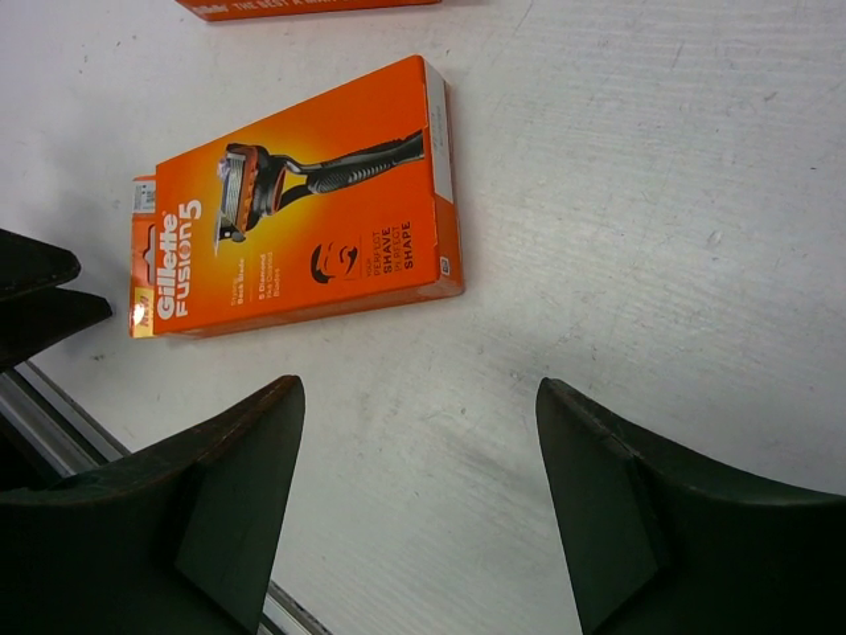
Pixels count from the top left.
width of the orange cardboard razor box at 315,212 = 103 mm
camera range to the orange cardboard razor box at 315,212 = 236 mm
